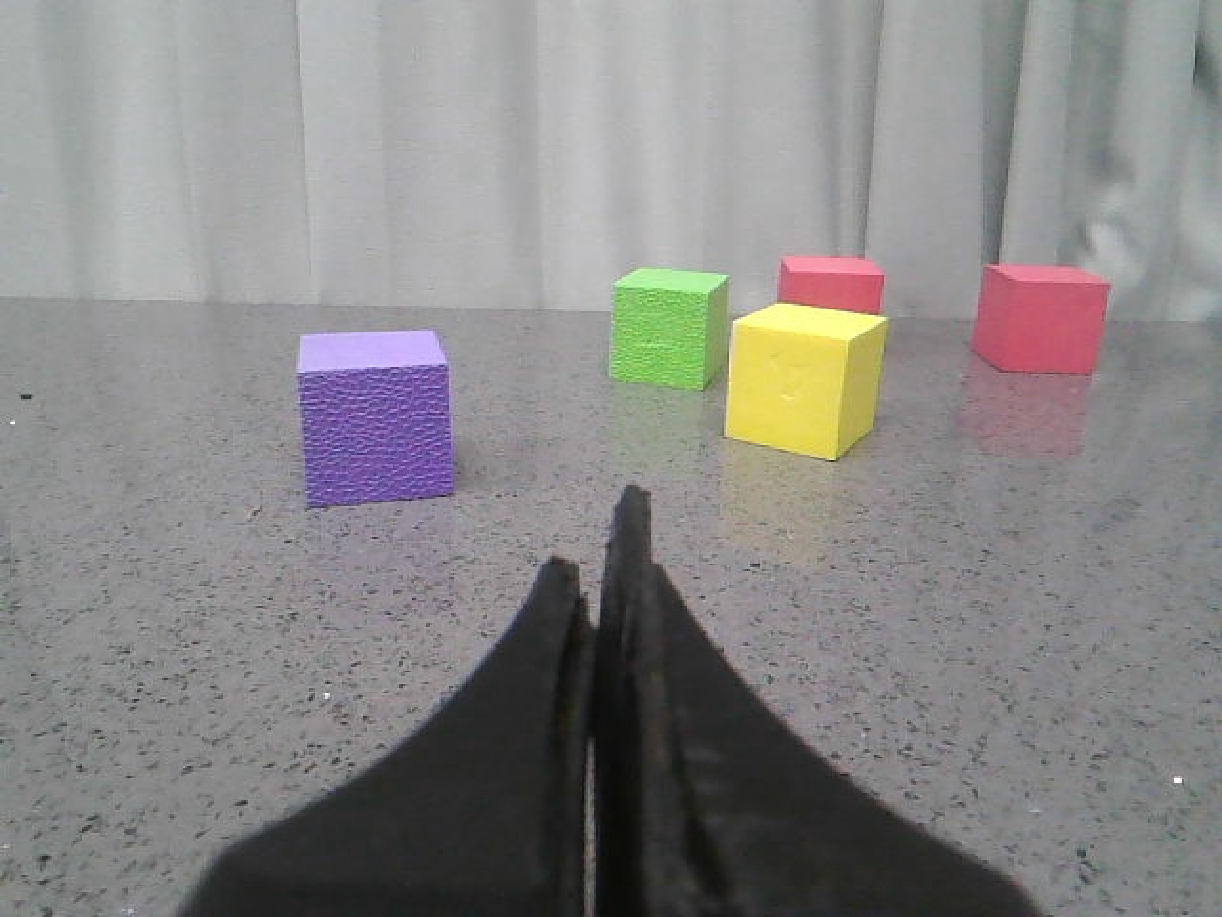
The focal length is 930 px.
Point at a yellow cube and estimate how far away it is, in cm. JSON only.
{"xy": [804, 362], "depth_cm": 45.3}
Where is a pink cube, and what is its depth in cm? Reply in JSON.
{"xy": [846, 285], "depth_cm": 61.5}
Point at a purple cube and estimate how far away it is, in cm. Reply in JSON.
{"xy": [371, 386], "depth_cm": 38.4}
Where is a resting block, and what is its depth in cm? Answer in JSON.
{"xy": [1037, 310], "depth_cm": 60.5}
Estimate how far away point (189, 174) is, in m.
0.724
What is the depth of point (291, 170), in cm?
72.4
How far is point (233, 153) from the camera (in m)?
0.719
